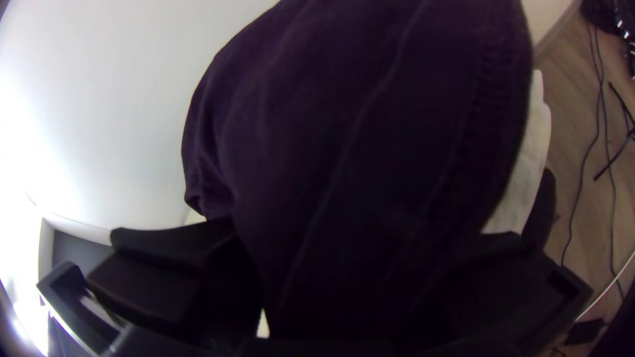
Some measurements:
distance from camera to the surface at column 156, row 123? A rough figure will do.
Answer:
46 centimeters
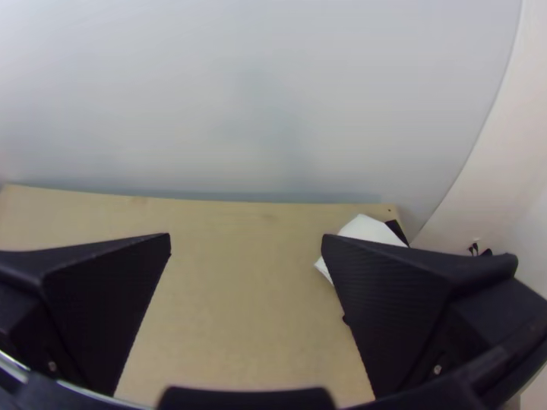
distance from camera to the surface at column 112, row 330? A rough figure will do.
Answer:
6 centimeters
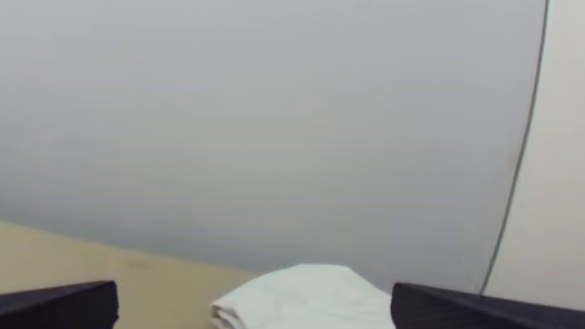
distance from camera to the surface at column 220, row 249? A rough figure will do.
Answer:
63 centimeters
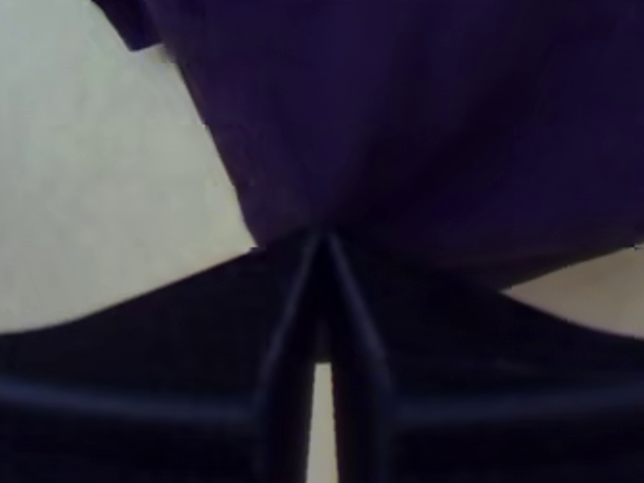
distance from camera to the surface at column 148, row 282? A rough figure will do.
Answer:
23 centimeters
